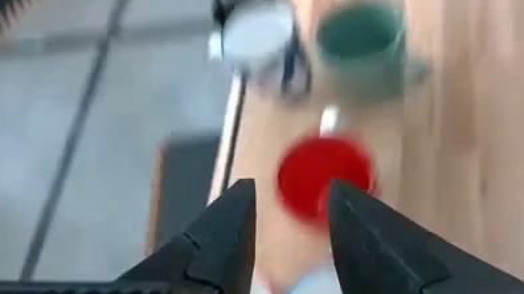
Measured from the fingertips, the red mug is 291 mm away.
